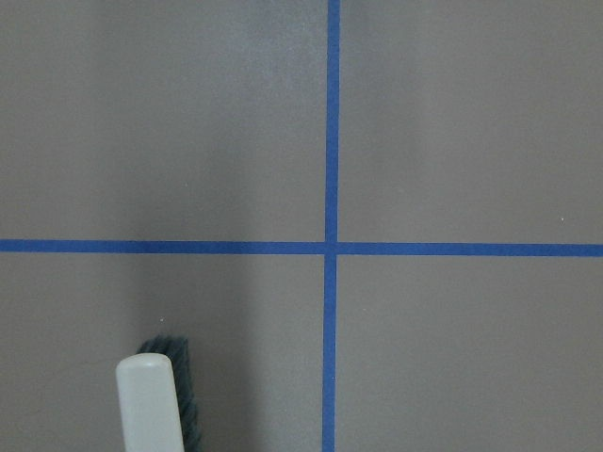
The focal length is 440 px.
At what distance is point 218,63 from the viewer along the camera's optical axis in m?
0.343

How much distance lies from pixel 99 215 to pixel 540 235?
1.139 ft

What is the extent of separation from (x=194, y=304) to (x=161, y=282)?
3.1cm

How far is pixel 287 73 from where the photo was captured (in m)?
0.343

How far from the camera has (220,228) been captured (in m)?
0.342

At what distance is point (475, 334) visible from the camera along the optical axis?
0.343 meters

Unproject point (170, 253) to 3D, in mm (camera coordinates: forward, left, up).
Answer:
(342, 104, -23)

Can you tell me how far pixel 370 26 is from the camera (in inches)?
13.50

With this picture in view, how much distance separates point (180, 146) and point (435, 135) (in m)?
0.201

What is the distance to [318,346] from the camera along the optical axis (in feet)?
1.123

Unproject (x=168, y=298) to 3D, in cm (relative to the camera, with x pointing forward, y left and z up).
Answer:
(34.2, 10.6, -5.8)

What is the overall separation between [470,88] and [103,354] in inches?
14.04

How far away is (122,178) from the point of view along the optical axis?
1.122 feet

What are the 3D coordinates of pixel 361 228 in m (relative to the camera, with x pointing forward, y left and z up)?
(0.343, -0.046, -0.003)

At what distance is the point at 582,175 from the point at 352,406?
10.12 inches

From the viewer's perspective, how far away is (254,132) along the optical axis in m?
0.343

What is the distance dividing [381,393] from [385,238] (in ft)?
0.398

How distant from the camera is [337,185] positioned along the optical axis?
0.343 metres
